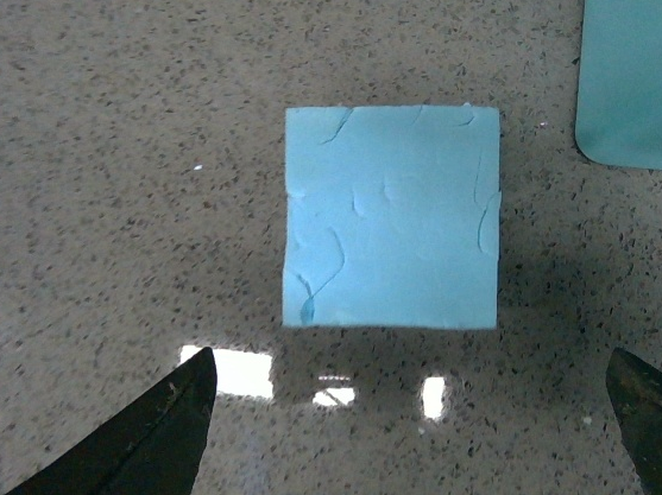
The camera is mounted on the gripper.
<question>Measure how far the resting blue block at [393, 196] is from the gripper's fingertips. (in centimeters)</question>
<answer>Roughly 4.4 centimetres</answer>
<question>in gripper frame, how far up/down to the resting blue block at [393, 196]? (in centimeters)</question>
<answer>Up: 2.1 centimetres</answer>
